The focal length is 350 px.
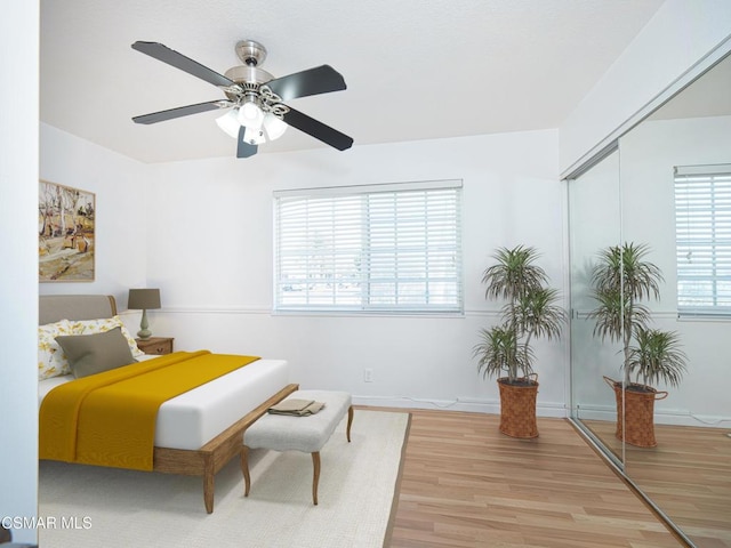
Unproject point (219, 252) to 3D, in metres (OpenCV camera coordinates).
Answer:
(-1.70, -0.25, 4.14)

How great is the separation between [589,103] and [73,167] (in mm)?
4670

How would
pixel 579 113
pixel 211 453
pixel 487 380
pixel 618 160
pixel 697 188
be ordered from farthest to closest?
1. pixel 487 380
2. pixel 579 113
3. pixel 618 160
4. pixel 211 453
5. pixel 697 188

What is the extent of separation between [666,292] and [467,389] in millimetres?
2046

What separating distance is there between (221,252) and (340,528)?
319 centimetres

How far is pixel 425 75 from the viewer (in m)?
2.49

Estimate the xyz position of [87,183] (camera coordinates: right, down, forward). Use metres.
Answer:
(-2.86, -0.93, 3.64)

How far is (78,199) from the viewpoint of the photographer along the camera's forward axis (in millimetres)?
3537

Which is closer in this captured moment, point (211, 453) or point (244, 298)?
point (211, 453)

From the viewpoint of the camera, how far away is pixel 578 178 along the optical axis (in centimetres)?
322

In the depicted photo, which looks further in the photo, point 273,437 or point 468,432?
point 468,432

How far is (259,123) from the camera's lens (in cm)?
193

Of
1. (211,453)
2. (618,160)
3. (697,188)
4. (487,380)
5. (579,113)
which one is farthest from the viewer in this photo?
(487,380)

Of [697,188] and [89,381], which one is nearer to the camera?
[697,188]

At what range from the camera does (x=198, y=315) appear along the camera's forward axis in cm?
418

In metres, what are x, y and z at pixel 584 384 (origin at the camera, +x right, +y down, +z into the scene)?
(1.86, 0.94, 3.02)

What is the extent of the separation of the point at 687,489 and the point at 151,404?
2.86 metres

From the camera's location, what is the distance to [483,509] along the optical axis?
1.98 m

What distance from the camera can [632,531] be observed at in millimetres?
1808

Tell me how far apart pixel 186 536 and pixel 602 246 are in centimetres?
318

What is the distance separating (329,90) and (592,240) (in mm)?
2344

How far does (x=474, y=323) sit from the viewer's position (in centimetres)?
354

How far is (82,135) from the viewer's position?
137 inches
